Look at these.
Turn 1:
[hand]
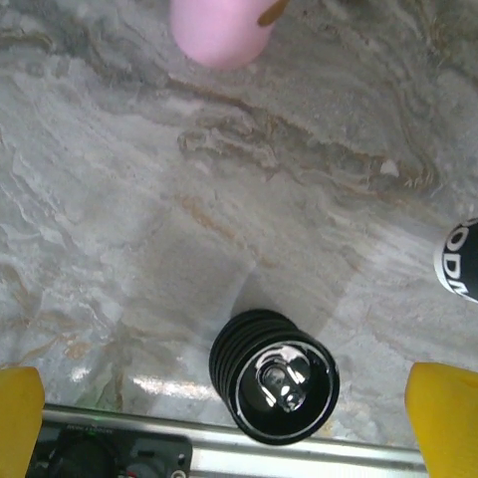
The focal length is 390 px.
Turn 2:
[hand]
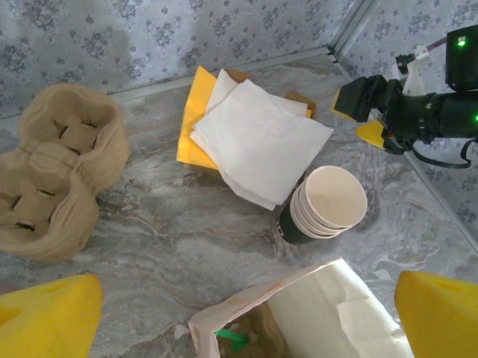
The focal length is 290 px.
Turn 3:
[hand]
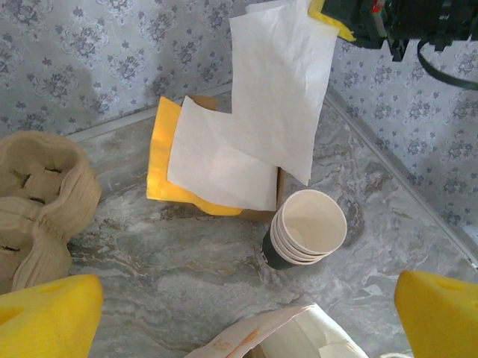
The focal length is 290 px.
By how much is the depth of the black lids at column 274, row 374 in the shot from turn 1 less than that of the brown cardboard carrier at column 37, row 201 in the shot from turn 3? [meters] 0.048 metres
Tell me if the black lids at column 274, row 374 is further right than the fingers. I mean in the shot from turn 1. yes
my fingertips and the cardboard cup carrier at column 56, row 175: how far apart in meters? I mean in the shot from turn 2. 0.329 metres
